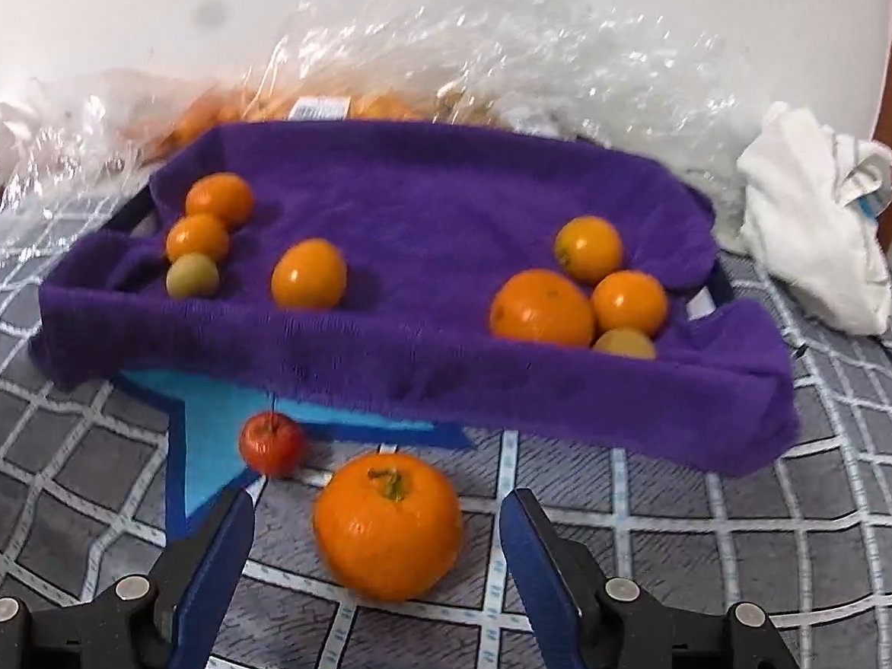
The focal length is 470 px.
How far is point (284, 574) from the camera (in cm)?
13.5
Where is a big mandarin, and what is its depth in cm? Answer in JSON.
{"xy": [387, 518], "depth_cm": 11.6}
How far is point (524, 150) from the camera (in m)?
0.275
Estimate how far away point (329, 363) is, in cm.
16.3
